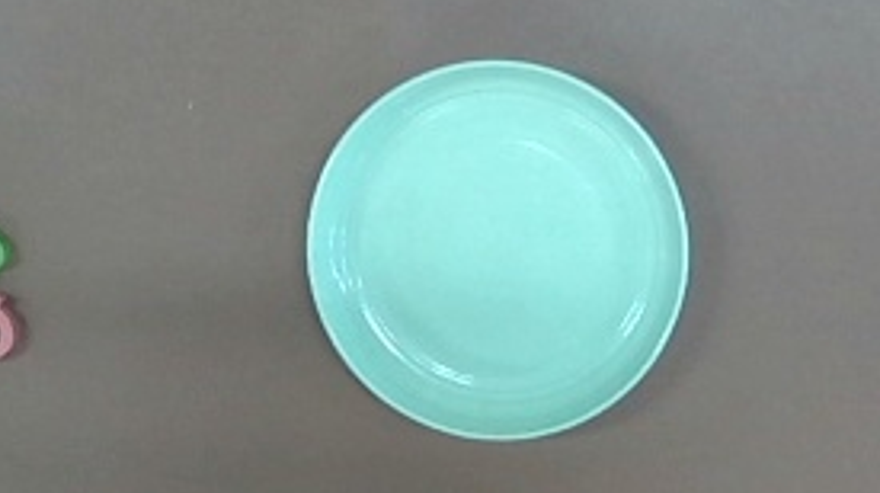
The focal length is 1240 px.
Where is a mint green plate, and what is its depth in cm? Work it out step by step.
Position in the image: (500, 228)
Opposite edges: (308, 251), (686, 251)
Span in the image = 686 - 308 = 378 px
Physical span ≈ 19.7 cm
Depth = focal length × physical span / span in the image = 1240 × 19.7 / 378 = 64.6 cm
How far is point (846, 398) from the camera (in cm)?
67.5
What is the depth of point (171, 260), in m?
0.676
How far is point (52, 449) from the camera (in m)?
0.700
